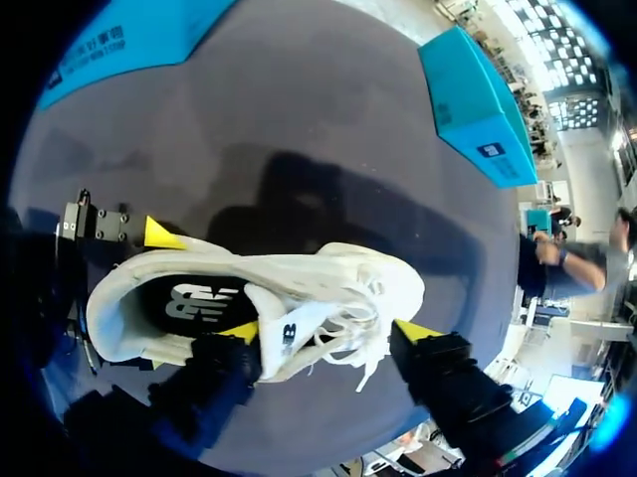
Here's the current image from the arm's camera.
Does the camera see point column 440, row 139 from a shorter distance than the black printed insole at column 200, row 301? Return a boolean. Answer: False
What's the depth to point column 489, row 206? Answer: ~0.42 m.
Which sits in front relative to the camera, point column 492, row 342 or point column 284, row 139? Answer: Point column 284, row 139.
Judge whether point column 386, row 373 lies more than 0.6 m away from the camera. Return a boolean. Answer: False
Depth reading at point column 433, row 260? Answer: ~0.30 m.
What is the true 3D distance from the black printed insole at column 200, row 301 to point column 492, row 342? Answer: ~0.80 m.
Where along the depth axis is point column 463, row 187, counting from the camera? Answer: ~0.35 m.
